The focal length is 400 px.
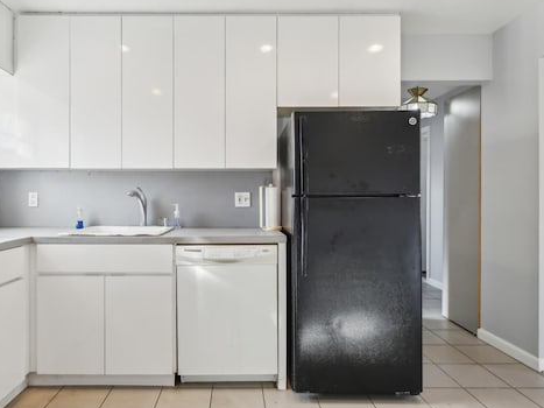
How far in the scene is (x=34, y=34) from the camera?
243cm

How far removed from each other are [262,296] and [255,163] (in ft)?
2.79

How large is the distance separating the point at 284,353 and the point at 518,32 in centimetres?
268

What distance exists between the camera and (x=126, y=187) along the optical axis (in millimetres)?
2850

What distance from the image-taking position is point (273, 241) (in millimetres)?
2317

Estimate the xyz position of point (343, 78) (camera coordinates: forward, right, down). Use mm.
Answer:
(2637, 458, -822)

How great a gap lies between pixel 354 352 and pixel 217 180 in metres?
1.47

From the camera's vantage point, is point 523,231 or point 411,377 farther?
point 523,231

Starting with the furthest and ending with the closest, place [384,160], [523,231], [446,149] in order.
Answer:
[446,149], [523,231], [384,160]

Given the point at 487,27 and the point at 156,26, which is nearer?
the point at 156,26

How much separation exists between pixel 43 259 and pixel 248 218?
1383mm

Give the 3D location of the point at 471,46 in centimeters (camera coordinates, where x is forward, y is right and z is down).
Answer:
(316, 151, -121)

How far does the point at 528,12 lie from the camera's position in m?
2.79

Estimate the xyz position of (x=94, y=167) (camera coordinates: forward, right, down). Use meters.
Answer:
(2.51, -1.17, -0.24)

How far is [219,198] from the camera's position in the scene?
2.92m

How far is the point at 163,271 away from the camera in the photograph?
2.26 metres

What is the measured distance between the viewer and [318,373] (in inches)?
88.3

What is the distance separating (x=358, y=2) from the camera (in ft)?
8.28

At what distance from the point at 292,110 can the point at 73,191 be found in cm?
170

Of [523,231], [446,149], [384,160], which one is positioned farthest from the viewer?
[446,149]

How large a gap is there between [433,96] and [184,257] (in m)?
2.97

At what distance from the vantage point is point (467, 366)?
2810 millimetres
